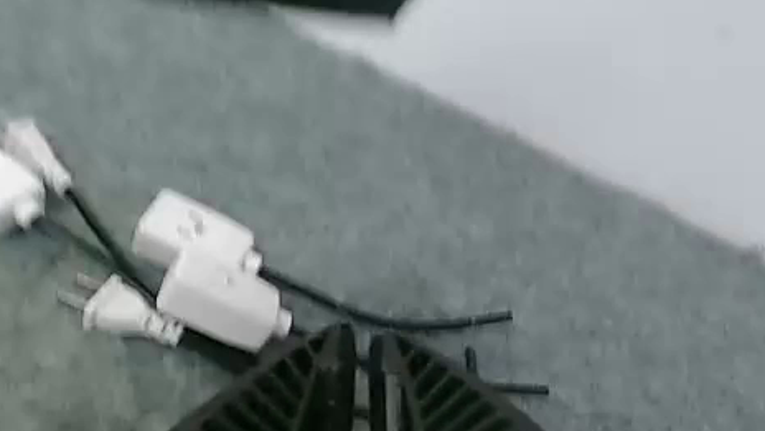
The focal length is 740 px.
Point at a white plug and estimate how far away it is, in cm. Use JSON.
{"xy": [223, 301], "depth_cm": 30.8}
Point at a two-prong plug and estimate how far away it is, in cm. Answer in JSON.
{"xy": [116, 309], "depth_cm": 30.7}
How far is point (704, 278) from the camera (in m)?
0.473
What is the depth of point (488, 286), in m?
0.405
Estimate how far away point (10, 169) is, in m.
0.331
